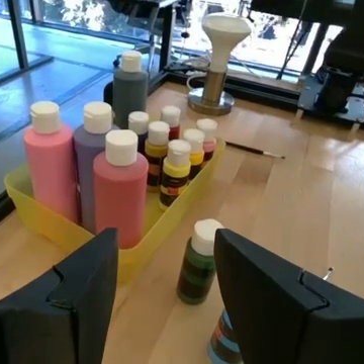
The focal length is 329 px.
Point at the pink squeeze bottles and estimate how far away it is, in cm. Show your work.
Pixel: (119, 195)
Opposite edges: (94, 188), (145, 188)
Size in pixels = 145 - 94 = 51 px
True size ~ 4.7 cm
Distance from the camera = focal length * true size / size in pixels = 329 * 4.7 / 51 = 30.3 cm
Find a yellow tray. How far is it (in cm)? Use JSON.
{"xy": [158, 234], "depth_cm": 36.6}
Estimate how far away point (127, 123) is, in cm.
48.4
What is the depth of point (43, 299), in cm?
6.1
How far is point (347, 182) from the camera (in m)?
0.52
